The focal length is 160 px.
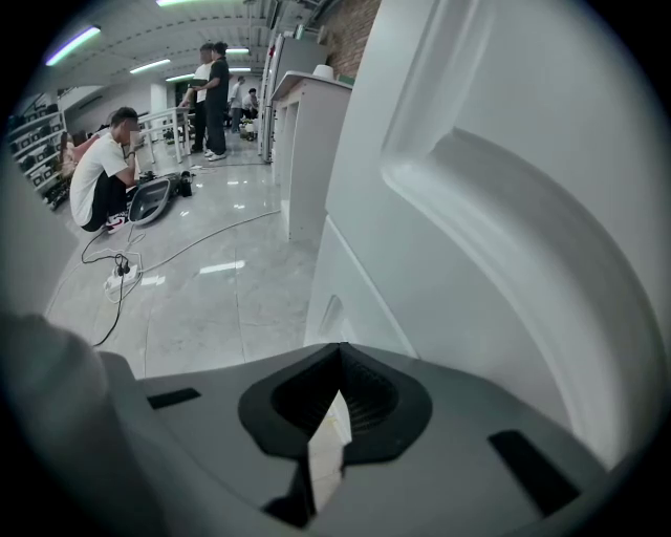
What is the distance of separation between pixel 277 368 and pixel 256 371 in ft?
0.033

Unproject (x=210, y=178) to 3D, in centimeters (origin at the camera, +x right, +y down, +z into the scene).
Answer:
(-126.1, -86.9, 116.2)

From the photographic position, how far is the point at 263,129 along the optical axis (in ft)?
4.671

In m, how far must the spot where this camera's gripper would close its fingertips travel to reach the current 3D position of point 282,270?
0.658

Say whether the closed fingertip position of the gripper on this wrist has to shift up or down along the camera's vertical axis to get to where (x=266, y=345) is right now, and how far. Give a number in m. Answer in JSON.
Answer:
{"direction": "down", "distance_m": 0.212}

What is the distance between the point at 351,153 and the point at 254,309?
2.043 feet

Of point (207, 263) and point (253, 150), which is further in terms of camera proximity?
point (253, 150)

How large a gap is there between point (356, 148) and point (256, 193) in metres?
1.356

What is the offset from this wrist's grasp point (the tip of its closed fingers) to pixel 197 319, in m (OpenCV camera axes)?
(-0.526, 0.137, 0.354)

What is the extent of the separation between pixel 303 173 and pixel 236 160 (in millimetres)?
1841

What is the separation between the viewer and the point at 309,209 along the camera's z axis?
2.405ft

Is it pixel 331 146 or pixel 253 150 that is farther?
pixel 253 150

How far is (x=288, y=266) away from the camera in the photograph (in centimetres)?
72.9

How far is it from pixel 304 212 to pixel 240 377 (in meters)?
0.762

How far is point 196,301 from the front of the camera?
49.9cm

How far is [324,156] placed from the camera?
1.853 feet

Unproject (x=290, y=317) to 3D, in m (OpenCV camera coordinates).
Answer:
(-0.189, 0.186, 0.576)

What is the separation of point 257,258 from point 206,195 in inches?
34.57

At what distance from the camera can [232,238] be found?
75.5cm

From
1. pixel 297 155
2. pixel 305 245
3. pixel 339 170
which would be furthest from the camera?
pixel 305 245

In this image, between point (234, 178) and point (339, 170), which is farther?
point (234, 178)

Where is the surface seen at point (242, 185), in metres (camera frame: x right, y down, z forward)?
(-0.858, -0.732, 1.173)

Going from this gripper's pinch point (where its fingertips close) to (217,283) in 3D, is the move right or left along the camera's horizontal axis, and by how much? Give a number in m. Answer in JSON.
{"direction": "left", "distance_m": 0.514}

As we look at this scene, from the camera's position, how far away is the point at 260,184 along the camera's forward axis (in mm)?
1245

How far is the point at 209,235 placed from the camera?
72.7 cm

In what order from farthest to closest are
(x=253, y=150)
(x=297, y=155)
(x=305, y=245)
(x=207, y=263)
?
(x=253, y=150)
(x=305, y=245)
(x=207, y=263)
(x=297, y=155)

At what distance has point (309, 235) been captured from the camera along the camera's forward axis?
2.802ft
